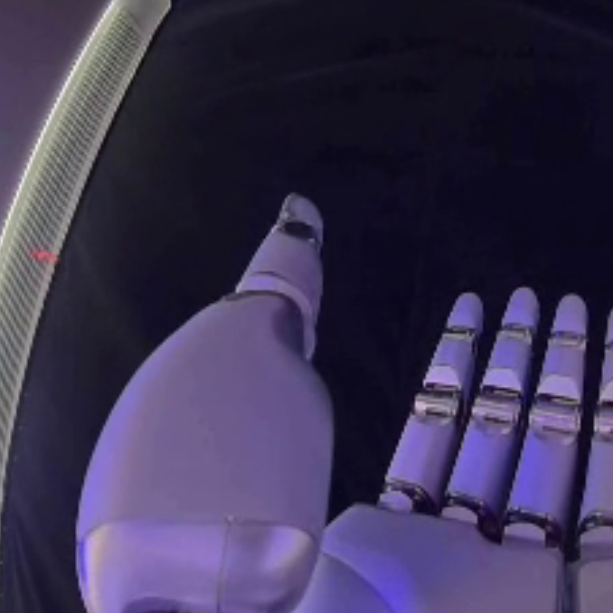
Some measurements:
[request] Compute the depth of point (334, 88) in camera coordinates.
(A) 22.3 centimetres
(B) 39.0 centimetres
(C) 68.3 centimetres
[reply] C
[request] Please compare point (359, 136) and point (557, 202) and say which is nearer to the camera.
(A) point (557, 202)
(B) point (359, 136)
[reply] A
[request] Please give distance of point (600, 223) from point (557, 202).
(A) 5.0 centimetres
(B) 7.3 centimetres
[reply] B
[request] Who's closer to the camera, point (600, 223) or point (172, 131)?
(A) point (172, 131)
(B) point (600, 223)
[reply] B
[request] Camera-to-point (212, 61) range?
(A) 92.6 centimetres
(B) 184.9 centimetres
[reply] A
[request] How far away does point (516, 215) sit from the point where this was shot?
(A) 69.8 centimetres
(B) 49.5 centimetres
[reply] B
